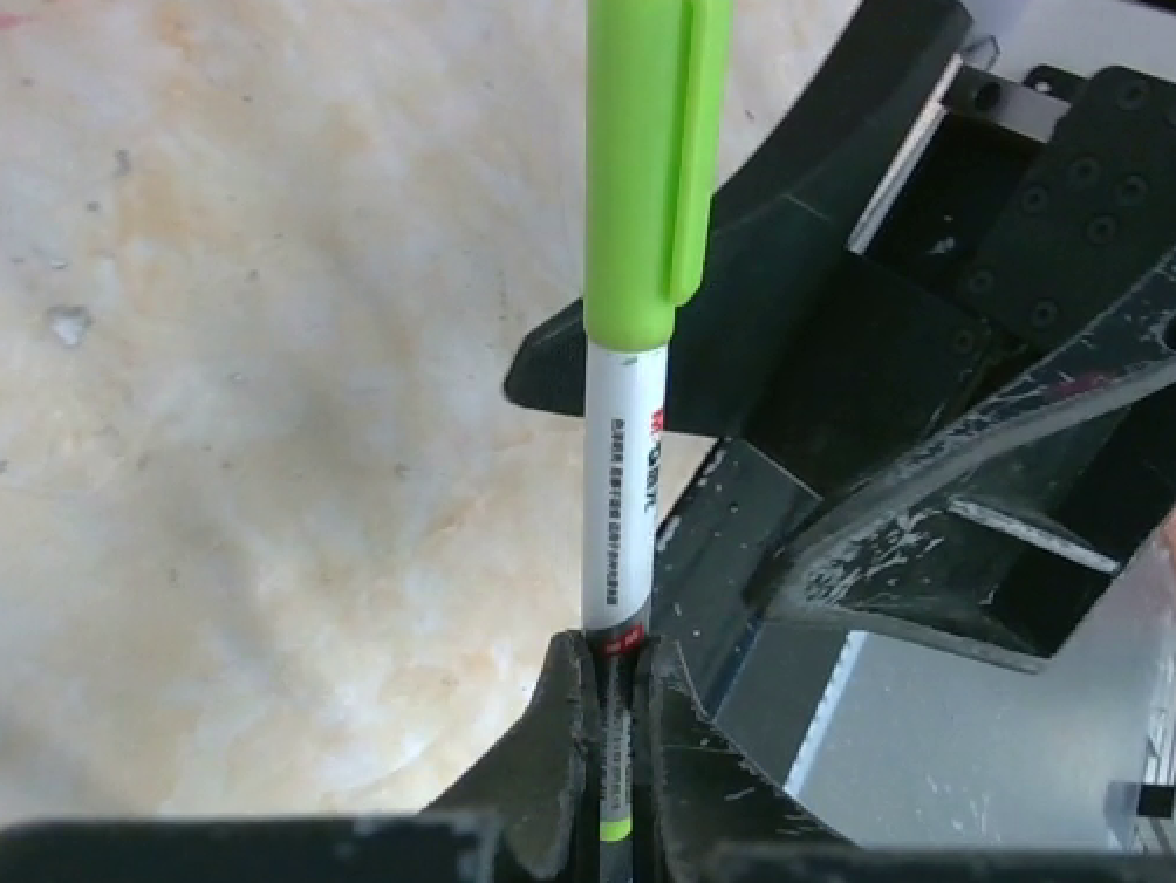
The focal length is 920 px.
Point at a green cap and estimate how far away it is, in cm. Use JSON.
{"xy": [657, 31], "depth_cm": 8.5}
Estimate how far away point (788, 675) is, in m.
0.385
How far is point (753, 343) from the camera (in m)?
0.199
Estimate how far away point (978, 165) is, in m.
0.192
